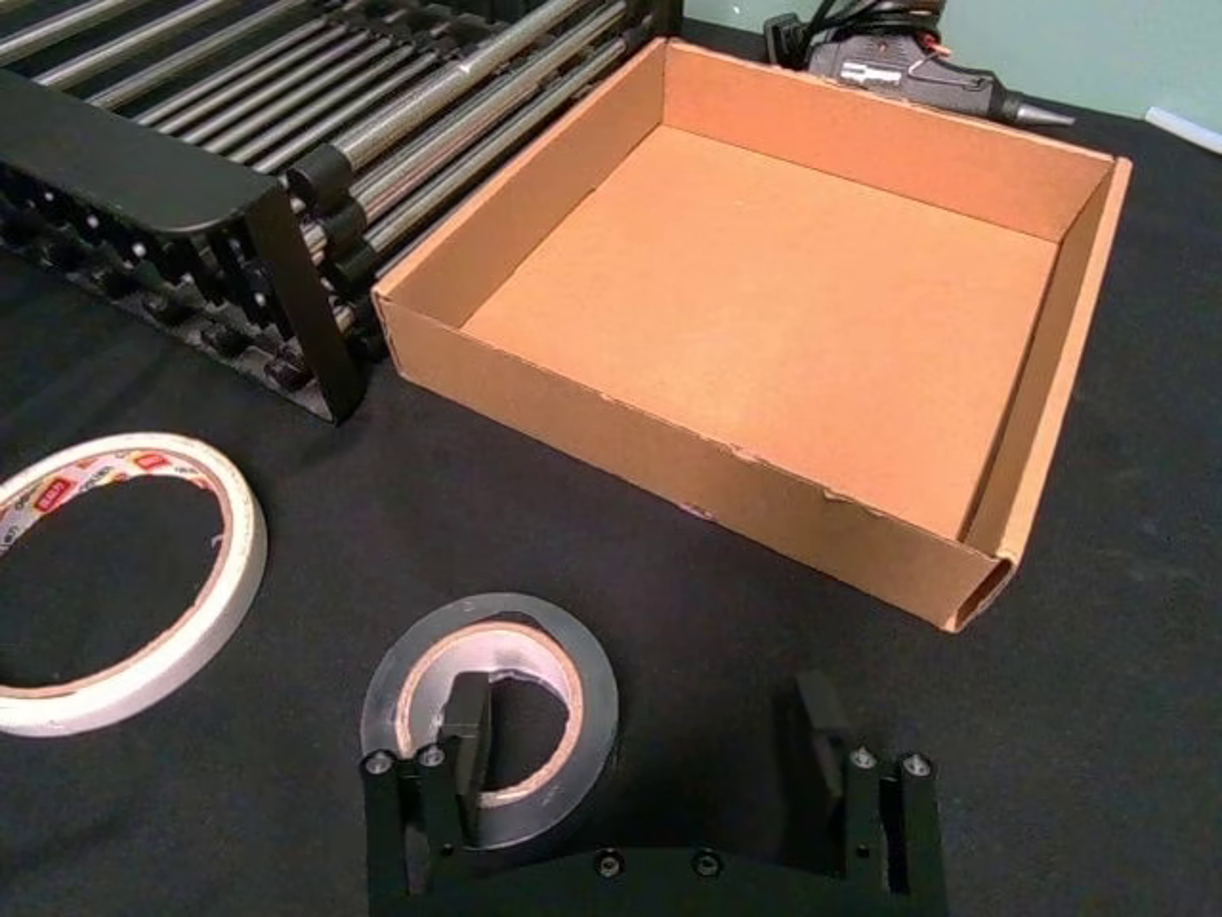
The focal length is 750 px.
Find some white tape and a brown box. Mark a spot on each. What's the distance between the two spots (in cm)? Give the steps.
White tape: pixel (115, 572), depth ≈ 22.3 cm
Brown box: pixel (629, 447), depth ≈ 22.7 cm
Offset in the image plane ≈ 15.8 cm
Depth offset = 22.7 - 22.3 = 0.4 cm
Total distance = sqrt(offset in the image plane^2 + depth offset^2) = sqrt(15.8^2 + 0.4^2) = 15.8 cm
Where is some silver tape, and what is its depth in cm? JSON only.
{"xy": [594, 715], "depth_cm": 18.4}
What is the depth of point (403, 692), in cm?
19.0
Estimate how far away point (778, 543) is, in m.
0.223
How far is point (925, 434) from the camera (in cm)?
25.1
